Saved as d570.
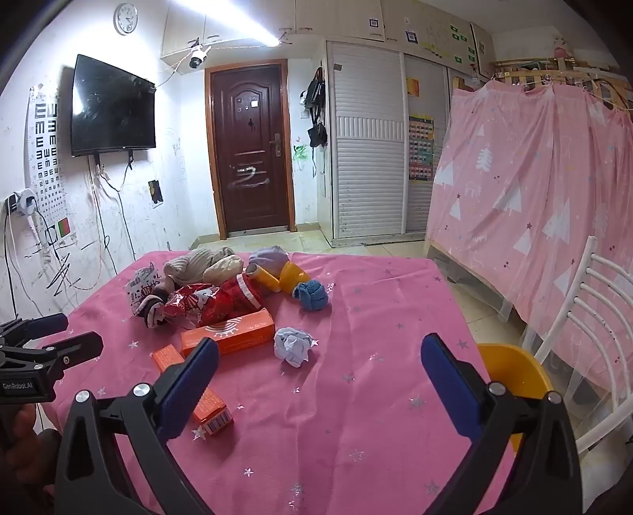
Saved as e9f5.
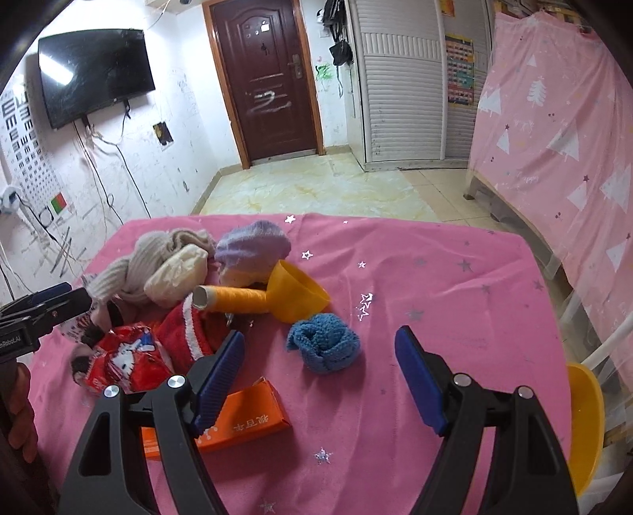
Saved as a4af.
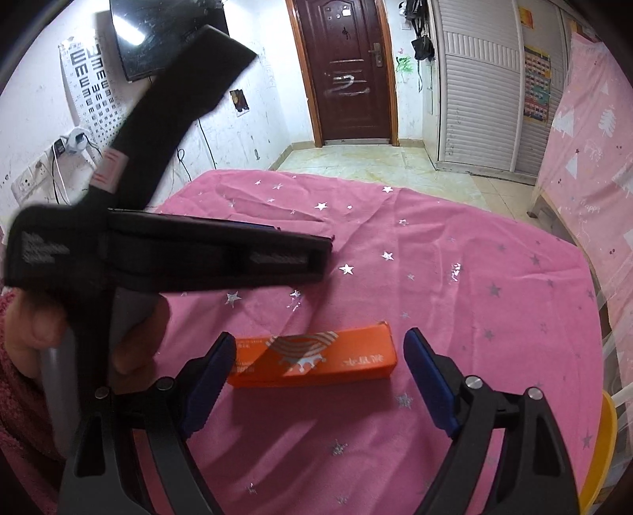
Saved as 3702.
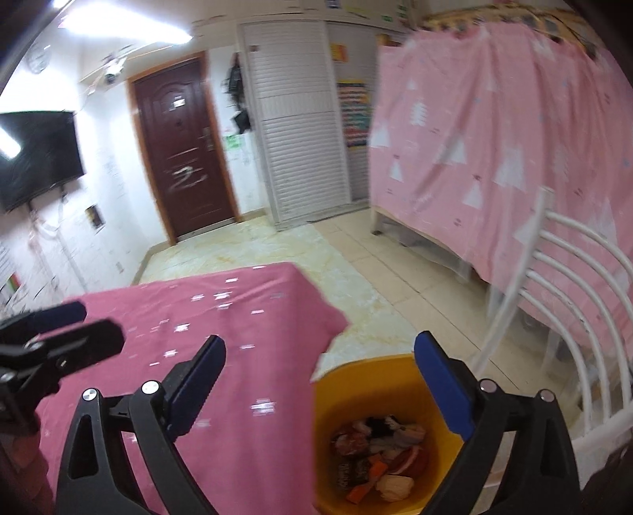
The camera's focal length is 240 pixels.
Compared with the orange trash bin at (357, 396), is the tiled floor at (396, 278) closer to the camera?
No
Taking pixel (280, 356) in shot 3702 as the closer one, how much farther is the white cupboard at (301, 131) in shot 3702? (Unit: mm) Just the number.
1664
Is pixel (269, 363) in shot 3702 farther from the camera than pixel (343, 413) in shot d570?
Yes
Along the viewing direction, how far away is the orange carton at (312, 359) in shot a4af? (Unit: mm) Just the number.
115
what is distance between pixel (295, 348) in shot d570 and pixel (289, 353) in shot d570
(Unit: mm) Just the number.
6
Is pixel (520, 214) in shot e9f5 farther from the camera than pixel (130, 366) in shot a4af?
Yes
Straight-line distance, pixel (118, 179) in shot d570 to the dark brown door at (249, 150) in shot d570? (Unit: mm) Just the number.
1614
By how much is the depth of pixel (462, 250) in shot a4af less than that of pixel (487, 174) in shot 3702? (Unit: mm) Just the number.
717
